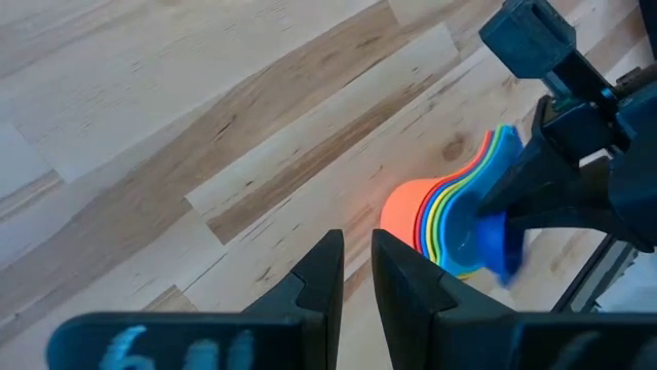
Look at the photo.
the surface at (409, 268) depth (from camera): 3.0in
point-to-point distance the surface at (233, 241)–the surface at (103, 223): 3.2in
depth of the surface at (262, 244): 9.8in
